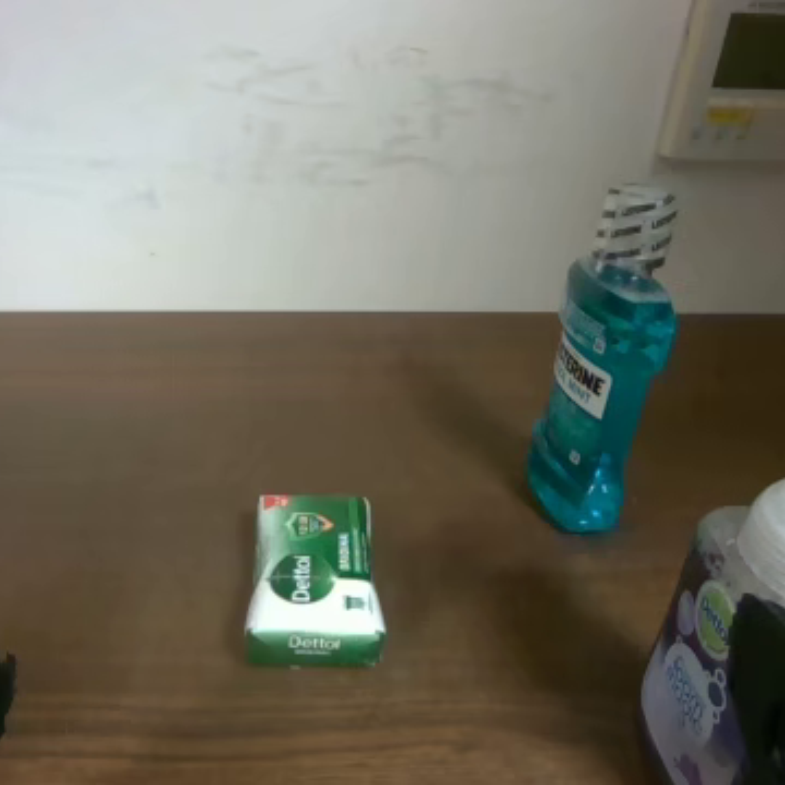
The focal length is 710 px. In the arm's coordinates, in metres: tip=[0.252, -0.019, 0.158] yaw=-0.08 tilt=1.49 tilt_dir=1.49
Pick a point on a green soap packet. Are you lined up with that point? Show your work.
Green soap packet: at (312, 624)
Where the gripper would land if lowered straight down: below the image
Gap right in the image ≈ -0.004 m
Gap up in the image ≈ 0.138 m
Image right, in the arm's axes = (cos(yaw), sin(yaw)) = (cos(-0.08), sin(-0.08)) = (0.997, -0.080)
Image up, in the arm's axes = (-sin(yaw), cos(yaw)) = (0.080, 0.997)
Move = gap right · image right + gap up · image up = -0.004 · (0.997, -0.080) + 0.138 · (0.080, 0.997) = (0.007, 0.138) m
New position = tip + move = (0.252, -0.019) + (0.007, 0.138) = (0.259, 0.119) m
Distance to move = √(0.007² + 0.138²) = 0.138 m
Lined up (within 0.02 m)? 0.138 ≥ 0.02, so no
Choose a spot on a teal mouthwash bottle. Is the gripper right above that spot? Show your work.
Teal mouthwash bottle: at (618, 312)
Where the gripper would land if lowered straight down: below the image
Gap right in the image ≈ 0.132 m
Gap up in the image ≈ 0.239 m
Image right, in the arm's axes = (cos(yaw), sin(yaw)) = (cos(-0.08), sin(-0.08)) = (0.997, -0.080)
Image up, in the arm's axes = (-sin(yaw), cos(yaw)) = (0.080, 0.997)
Move = gap right · image right + gap up · image up = 0.132 · (0.997, -0.080) + 0.239 · (0.080, 0.997) = (0.151, 0.228) m
New position = tip + move = (0.252, -0.019) + (0.151, 0.228) = (0.403, 0.209) m
Distance to move = √(0.151² + 0.228²) = 0.273 m
Lined up (within 0.02 m)? 0.273 ≥ 0.02, so no
